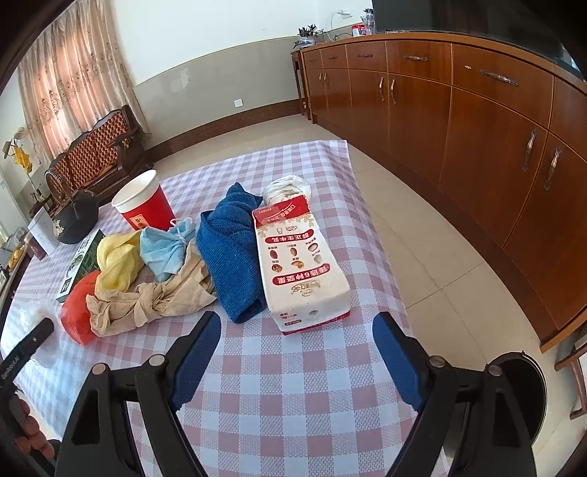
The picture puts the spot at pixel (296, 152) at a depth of 35.3 centimetres.
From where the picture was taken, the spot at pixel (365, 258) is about 18.8 centimetres away.
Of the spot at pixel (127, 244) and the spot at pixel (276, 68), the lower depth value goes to the spot at pixel (127, 244).
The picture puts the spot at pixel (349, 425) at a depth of 10.1 centimetres.
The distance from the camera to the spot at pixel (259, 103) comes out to 207.5 centimetres.
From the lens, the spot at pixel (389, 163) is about 107.7 centimetres away.
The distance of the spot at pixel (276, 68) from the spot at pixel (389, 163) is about 179.4 centimetres.
